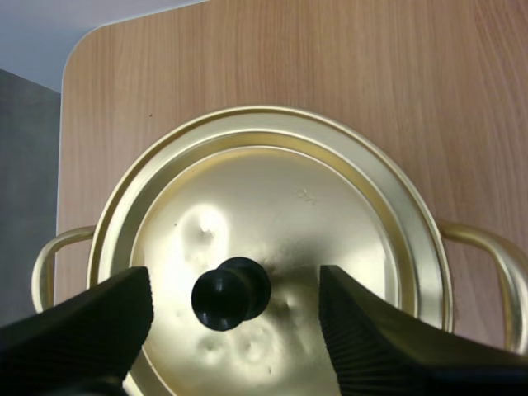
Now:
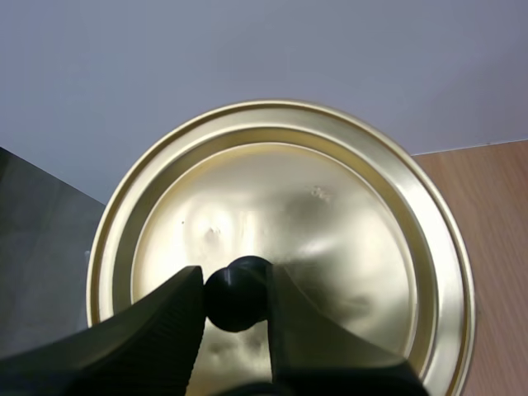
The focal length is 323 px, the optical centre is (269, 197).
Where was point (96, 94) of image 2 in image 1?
out of view
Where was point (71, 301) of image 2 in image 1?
[56, 189]
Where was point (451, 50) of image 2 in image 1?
out of view
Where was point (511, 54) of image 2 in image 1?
out of view
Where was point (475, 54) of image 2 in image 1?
out of view
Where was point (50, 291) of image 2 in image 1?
[32, 179]
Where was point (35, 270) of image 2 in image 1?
[9, 157]
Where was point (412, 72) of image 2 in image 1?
out of view
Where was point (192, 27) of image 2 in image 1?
out of view
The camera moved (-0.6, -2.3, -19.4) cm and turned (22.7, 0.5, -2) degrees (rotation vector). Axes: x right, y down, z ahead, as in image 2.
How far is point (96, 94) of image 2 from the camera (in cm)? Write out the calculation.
In image 1: out of view, so can't triangulate
Depth ~ 31.4 cm
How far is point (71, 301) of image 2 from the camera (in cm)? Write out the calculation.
In image 1: (56, 189)
Lens distortion: small
Without the rotation = (56, 189) rotated by (-22.7, -0.5, 2) degrees = (35, 315)
Disparity in x = 35 - 71 = -36 px
Pixels from centre = 35 - 269 = -234 px
Depth = (focal length * move right - pixels from centre * move ahead) / disparity = (323 * (-0.6) - (-234) * (-19.4)) / (-36) = (-193.8 - 4539.6) / (-36) = -4733.4 / (-36) = 131.5 cm
